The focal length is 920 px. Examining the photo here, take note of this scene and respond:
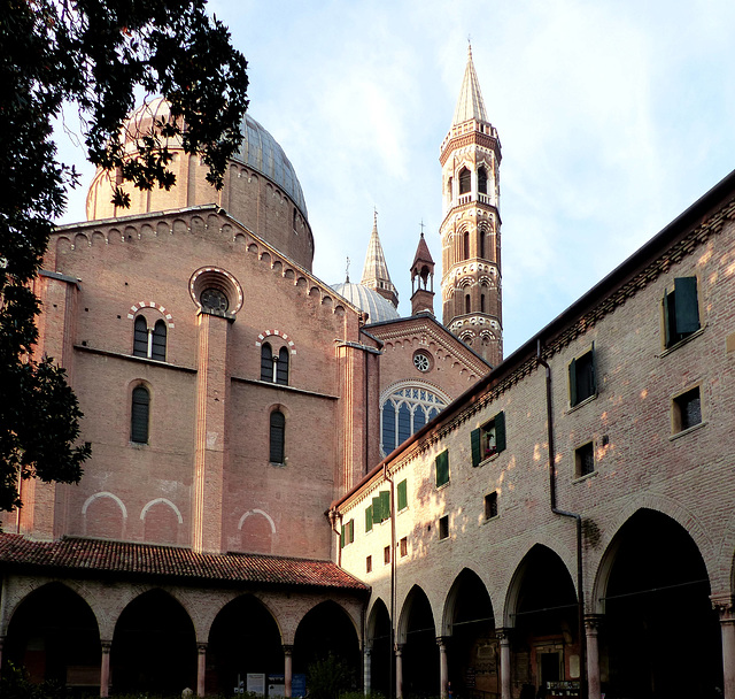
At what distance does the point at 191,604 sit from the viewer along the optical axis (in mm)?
25672

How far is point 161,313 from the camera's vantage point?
29.6 meters

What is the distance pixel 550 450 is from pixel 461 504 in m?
4.58

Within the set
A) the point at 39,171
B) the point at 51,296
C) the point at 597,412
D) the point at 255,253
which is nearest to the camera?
the point at 39,171

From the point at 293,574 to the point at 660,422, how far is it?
1597 centimetres

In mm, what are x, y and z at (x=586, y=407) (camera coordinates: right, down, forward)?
(4039, 1071, 16969)

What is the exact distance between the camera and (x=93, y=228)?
29078 mm

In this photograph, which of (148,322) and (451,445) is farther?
(148,322)

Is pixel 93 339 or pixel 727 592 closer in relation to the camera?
pixel 727 592

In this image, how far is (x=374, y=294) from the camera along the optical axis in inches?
2270

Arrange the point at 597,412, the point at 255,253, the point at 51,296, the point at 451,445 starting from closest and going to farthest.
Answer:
the point at 597,412 → the point at 451,445 → the point at 51,296 → the point at 255,253

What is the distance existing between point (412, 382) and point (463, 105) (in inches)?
1184

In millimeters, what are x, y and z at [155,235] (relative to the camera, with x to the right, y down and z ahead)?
(-6988, -3769, 30312)

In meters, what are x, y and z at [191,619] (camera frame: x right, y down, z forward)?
(-4.96, 7.58, 25.86)

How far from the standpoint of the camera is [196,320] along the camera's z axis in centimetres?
3005

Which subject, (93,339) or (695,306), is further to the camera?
(93,339)

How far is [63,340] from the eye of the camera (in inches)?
1058

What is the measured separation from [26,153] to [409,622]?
59.8 feet

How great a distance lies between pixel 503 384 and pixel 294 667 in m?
13.6

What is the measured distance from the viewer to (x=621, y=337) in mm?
16078

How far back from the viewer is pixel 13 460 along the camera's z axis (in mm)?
13930

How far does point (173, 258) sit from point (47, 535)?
9.93 meters

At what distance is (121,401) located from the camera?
28141mm
